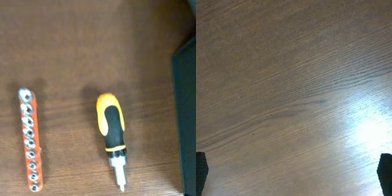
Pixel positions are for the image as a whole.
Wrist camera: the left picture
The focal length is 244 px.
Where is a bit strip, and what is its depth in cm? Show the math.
Pixel: (31, 140)
Opposite edges: (25, 88), (37, 192)
Span in the image = √((37 − 25)² + (192 − 88)²) = 105 px
True span ≈ 12.2 cm
Distance = focal length × true span / span in the image = 244 × 12.2 / 105 = 28.4 cm
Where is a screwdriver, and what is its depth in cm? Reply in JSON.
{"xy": [111, 137], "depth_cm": 28.0}
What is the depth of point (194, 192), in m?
0.284
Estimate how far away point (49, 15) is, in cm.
30.9
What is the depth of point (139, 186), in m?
0.306
